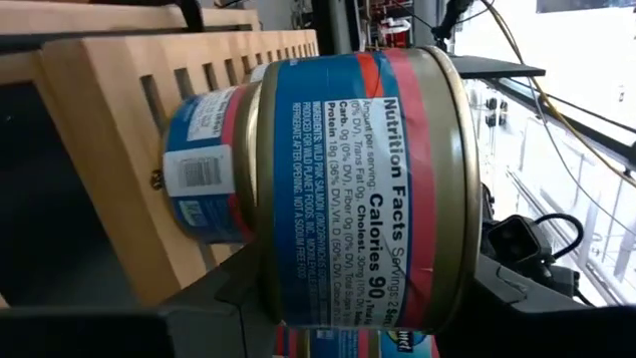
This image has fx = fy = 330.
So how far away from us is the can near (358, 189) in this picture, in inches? around 2.3 in
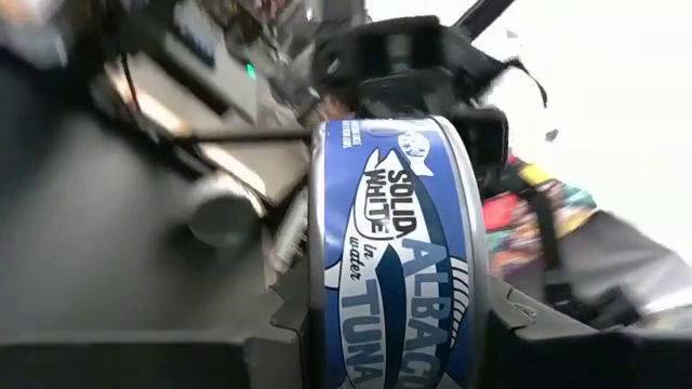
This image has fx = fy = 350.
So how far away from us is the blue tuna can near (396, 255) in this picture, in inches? around 2.7 in
